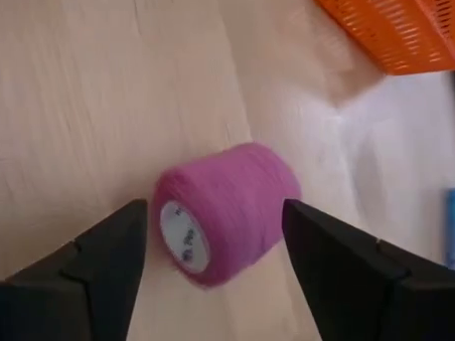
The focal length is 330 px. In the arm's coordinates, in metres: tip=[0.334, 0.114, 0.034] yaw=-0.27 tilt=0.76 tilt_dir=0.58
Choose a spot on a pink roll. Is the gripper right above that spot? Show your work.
Pink roll: at (226, 212)
Where the gripper would land: (210, 213)
Offset right in the image ≈ 0.006 m
Offset up in the image ≈ 0.001 m
Image right, in the arm's axes = (cos(yaw), sin(yaw)) = (cos(-0.27), sin(-0.27)) = (0.964, -0.267)
Image up, in the arm's axes = (-sin(yaw), cos(yaw)) = (0.267, 0.964)
Move = offset right × image right + offset up × image up = 0.006 × (0.964, -0.267) + 0.001 × (0.267, 0.964) = (0.006, -0.001) m
Target = tip + move = (0.334, 0.114) + (0.006, -0.001) = (0.340, 0.113) m
Distance to move = √(0.006² + (-0.001)²) = 0.006 m
Lined up (within 0.02 m)? 0.006 < 0.02, so yes
